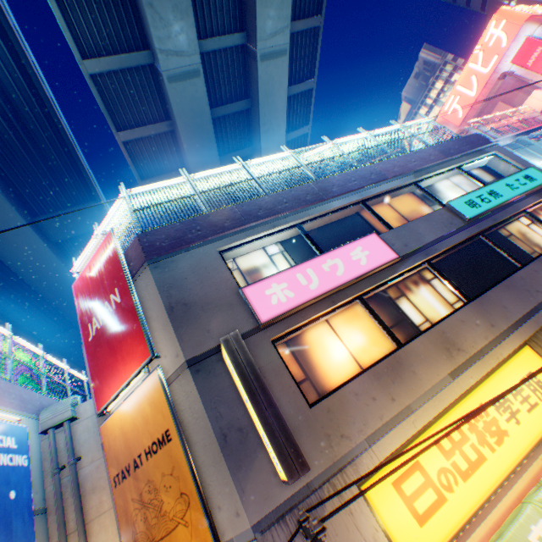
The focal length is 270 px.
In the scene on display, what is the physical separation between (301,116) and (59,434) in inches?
959

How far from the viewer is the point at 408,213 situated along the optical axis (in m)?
10.2

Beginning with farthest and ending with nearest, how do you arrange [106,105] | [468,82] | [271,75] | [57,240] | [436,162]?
1. [468,82]
2. [57,240]
3. [271,75]
4. [106,105]
5. [436,162]

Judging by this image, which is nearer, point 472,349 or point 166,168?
point 472,349

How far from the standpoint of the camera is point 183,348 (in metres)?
5.89

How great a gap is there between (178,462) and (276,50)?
1952cm

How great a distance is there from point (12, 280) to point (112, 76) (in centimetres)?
1710

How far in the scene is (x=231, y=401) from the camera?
535cm

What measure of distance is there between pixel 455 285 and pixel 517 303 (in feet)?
5.21

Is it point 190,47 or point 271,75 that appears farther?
point 271,75

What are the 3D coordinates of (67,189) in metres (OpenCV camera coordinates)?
(-13.61, -5.46, 18.11)

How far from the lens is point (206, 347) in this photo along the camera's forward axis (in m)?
5.95

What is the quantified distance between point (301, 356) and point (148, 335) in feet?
11.9

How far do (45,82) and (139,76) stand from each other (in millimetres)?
5215

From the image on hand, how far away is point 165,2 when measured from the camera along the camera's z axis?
11883mm

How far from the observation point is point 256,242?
27.3 ft

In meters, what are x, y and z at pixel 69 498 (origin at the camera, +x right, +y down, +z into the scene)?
(-6.63, 7.47, 8.90)

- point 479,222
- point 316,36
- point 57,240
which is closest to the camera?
point 479,222

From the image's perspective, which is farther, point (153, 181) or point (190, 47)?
point (153, 181)

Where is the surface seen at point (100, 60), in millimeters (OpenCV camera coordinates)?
(-8353, -10302, 13266)

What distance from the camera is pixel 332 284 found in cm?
706

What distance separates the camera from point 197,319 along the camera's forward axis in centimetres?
632

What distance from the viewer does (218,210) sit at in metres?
8.52
